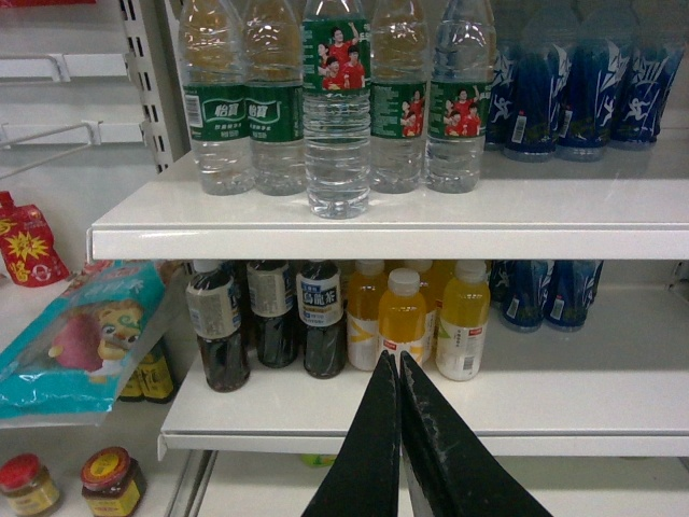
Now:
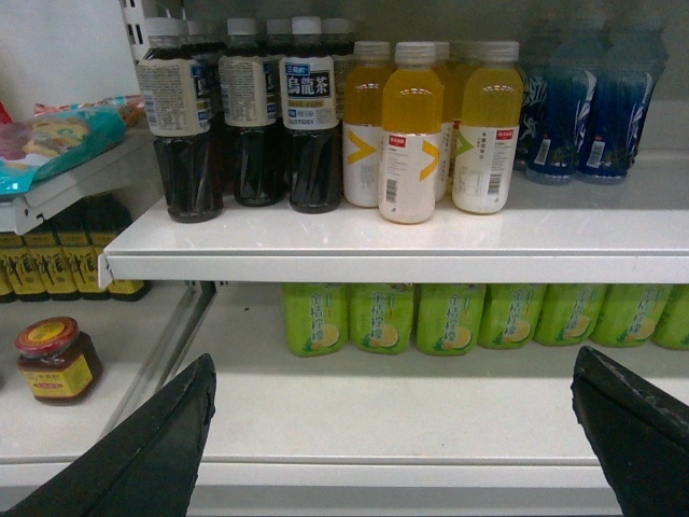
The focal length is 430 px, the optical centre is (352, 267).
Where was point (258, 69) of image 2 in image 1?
[279, 278]
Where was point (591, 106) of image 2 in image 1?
[552, 273]
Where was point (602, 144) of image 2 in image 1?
[562, 302]
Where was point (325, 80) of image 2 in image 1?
[333, 292]
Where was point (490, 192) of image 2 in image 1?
[465, 368]
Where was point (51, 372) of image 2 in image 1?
[109, 499]
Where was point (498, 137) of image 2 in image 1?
[471, 334]
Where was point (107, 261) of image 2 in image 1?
[164, 439]
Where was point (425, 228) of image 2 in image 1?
hidden
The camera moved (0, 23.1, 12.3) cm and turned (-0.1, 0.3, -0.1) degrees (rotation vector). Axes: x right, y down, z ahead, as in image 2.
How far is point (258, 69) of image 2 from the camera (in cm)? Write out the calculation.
In image 1: (279, 278)
Lens distortion: small
Without the rotation = (279, 278) rotated by (0.1, -0.3, 0.1) degrees = (277, 277)
Shift in y = 277 − 69 = 208 px
Pixels from centre = 277 − 267 = 10 px
Depth = (focal length × move down − pixels from centre × move ahead) / shift = (430 × 23.1 − 10 × 12.3) / 208 = (9933 − 123) / 208 = 9810 / 208 = 47.2 cm
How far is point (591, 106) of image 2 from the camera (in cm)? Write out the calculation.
In image 1: (552, 273)
Lens distortion: small
Without the rotation = (552, 273) rotated by (0.1, -0.3, 0.1) degrees = (549, 273)
Shift in y = 273 − 106 = 167 px
Pixels from centre = 273 − 267 = 6 px
Depth = (focal length × move down − pixels from centre × move ahead) / shift = (430 × 23.1 − 6 × 12.3) / 167 = (9933 − 73.8) / 167 = 9859.2 / 167 = 59.0 cm
